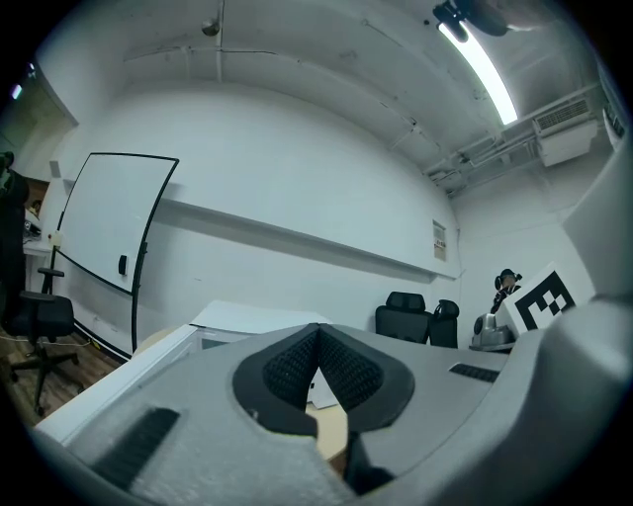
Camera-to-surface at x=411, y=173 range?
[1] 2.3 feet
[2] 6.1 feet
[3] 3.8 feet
2
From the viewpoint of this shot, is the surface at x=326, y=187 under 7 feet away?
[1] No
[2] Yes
2
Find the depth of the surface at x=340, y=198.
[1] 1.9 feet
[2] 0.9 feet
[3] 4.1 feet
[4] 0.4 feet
3
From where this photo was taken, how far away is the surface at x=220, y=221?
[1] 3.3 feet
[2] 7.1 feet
1
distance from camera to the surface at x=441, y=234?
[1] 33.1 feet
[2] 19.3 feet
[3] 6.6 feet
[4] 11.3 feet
3
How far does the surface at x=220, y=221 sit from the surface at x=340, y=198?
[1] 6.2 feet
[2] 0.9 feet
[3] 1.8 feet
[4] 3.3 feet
4
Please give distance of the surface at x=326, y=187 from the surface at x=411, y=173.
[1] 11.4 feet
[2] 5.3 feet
2
